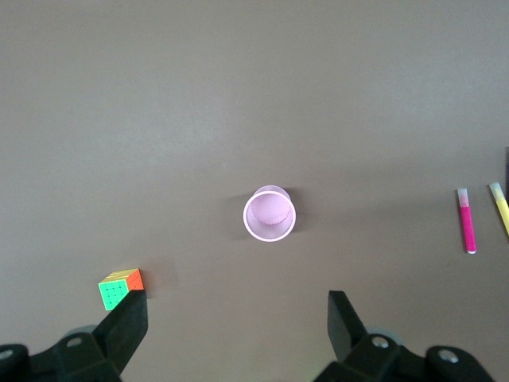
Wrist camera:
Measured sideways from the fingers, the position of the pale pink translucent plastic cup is 1.3 inches to the right.
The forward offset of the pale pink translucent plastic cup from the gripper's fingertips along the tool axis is 17.6 inches.
